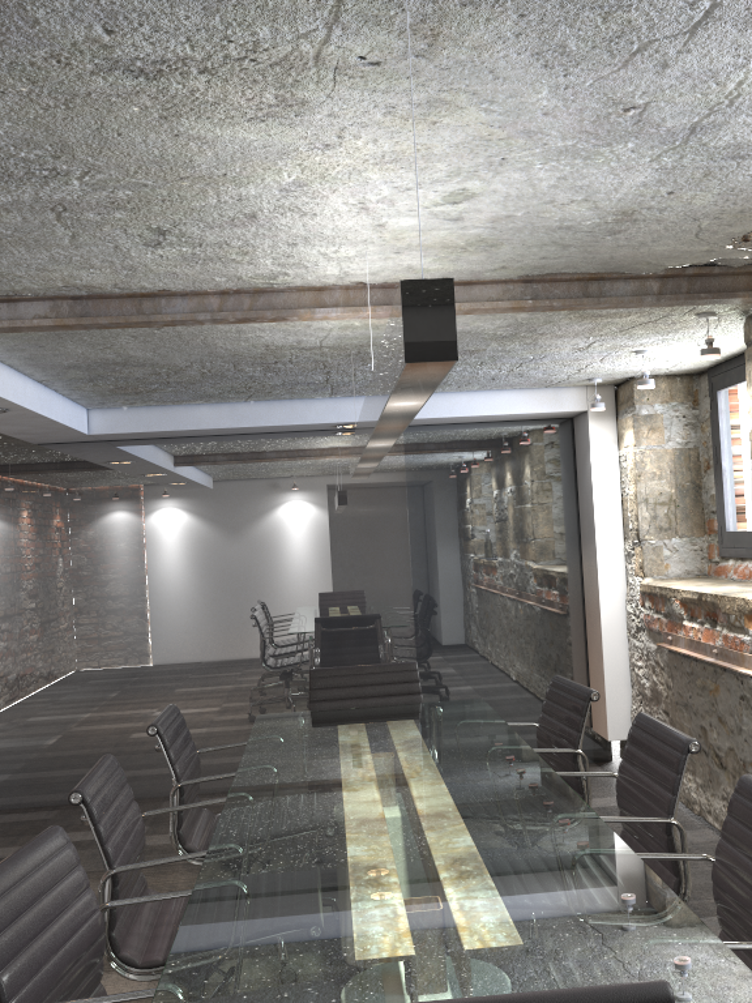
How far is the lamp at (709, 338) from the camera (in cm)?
434.1
